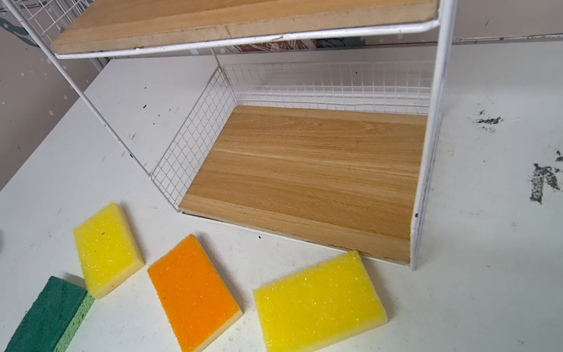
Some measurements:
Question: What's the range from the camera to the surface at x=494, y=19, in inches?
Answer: Its depth is about 20.2 in.

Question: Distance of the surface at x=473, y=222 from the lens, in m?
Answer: Estimated at 0.357 m.

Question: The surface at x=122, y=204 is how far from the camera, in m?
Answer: The depth is 0.505 m.

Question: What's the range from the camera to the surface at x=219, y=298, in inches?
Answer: Roughly 14.1 in.

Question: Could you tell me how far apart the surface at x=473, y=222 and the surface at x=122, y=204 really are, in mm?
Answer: approx 461 mm

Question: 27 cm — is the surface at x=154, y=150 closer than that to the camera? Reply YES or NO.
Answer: NO

